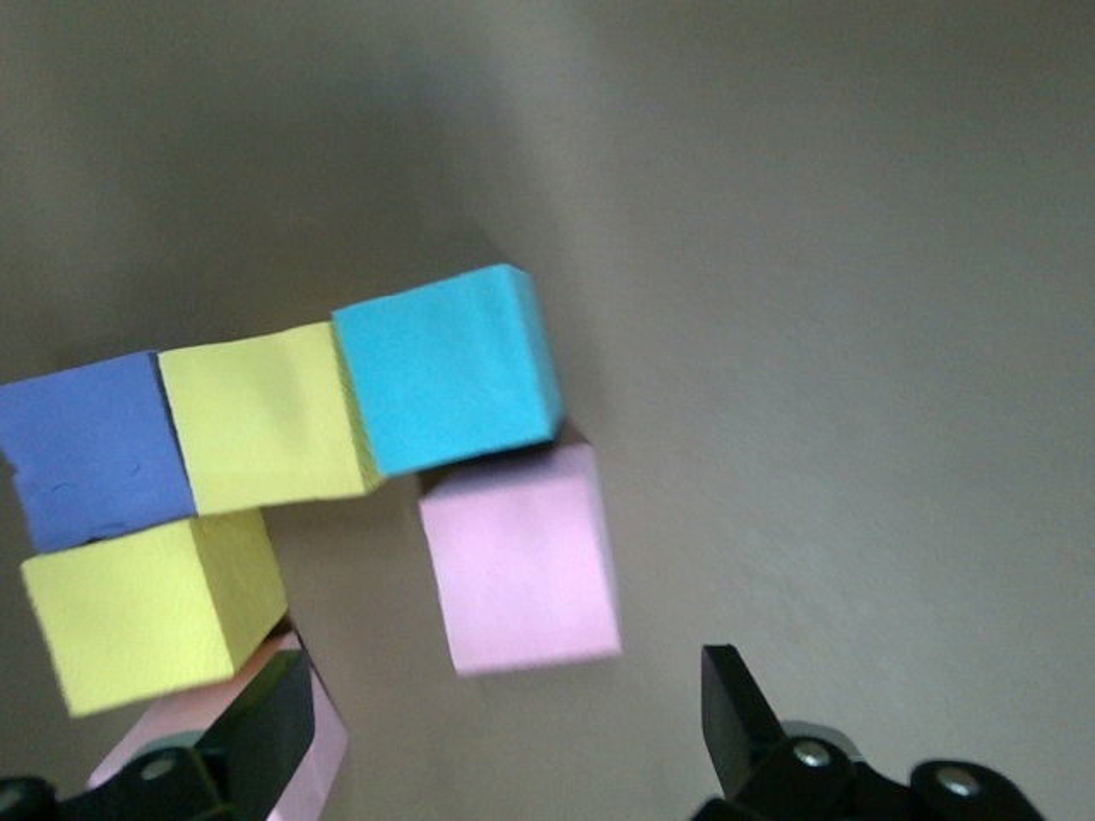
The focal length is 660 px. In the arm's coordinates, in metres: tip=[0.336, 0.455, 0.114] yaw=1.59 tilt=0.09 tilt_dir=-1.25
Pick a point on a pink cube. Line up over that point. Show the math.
Pink cube: at (522, 555)
Spot straight below the gripper: (534, 563)
Error right in the image ≈ -0.004 m
Error up in the image ≈ 0.003 m
Image right, in the arm's axes = (cos(yaw), sin(yaw)) = (cos(1.59), sin(1.59)) = (-0.019, 1.000)
Image up, in the arm's axes = (-sin(yaw), cos(yaw)) = (-1.000, -0.019)
Move = error right · image right + error up · image up = -0.004 · (-0.019, 1.000) + 0.003 · (-1.000, -0.019) = (-0.003, -0.004) m
Target = tip + move = (0.336, 0.455) + (-0.003, -0.004) = (0.333, 0.451) m
Length of the move = √((-0.003)² + (-0.004)²) = 0.005 m
Lined up before moving (within 0.02 m)? 0.005 < 0.02, so yes
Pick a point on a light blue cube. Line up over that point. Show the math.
Light blue cube: at (449, 366)
Spot straight below the gripper: (534, 563)
Error right in the image ≈ -0.026 m
Error up in the image ≈ 0.067 m
Image right, in the arm's axes = (cos(yaw), sin(yaw)) = (cos(1.59), sin(1.59)) = (-0.019, 1.000)
Image up, in the arm's axes = (-sin(yaw), cos(yaw)) = (-1.000, -0.019)
Move = error right · image right + error up · image up = -0.026 · (-0.019, 1.000) + 0.067 · (-1.000, -0.019) = (-0.067, -0.027) m
Target = tip + move = (0.336, 0.455) + (-0.067, -0.027) = (0.269, 0.428) m
Length of the move = √((-0.067)² + (-0.027)²) = 0.072 m
Lined up before moving (within 0.02 m)? 0.072 ≥ 0.02, so no
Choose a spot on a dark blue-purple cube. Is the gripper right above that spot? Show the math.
Dark blue-purple cube: at (94, 448)
Spot straight below the gripper: (534, 563)
Error right in the image ≈ -0.149 m
Error up in the image ≈ 0.040 m
Image right, in the arm's axes = (cos(yaw), sin(yaw)) = (cos(1.59), sin(1.59)) = (-0.019, 1.000)
Image up, in the arm's axes = (-sin(yaw), cos(yaw)) = (-1.000, -0.019)
Move = error right · image right + error up · image up = -0.149 · (-0.019, 1.000) + 0.040 · (-1.000, -0.019) = (-0.037, -0.150) m
Target = tip + move = (0.336, 0.455) + (-0.037, -0.150) = (0.299, 0.305) m
Length of the move = √((-0.037)² + (-0.150)²) = 0.154 m
Lined up (within 0.02 m)? 0.154 ≥ 0.02, so no
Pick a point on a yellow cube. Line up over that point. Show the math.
Yellow cube: at (271, 416)
Spot straight below the gripper: (534, 563)
Error right in the image ≈ -0.087 m
Error up in the image ≈ 0.051 m
Image right, in the arm's axes = (cos(yaw), sin(yaw)) = (cos(1.59), sin(1.59)) = (-0.019, 1.000)
Image up, in the arm's axes = (-sin(yaw), cos(yaw)) = (-1.000, -0.019)
Move = error right · image right + error up · image up = -0.087 · (-0.019, 1.000) + 0.051 · (-1.000, -0.019) = (-0.049, -0.088) m
Target = tip + move = (0.336, 0.455) + (-0.049, -0.088) = (0.287, 0.367) m
Length of the move = √((-0.049)² + (-0.088)²) = 0.101 m
Lined up before moving (within 0.02 m)? 0.101 ≥ 0.02, so no
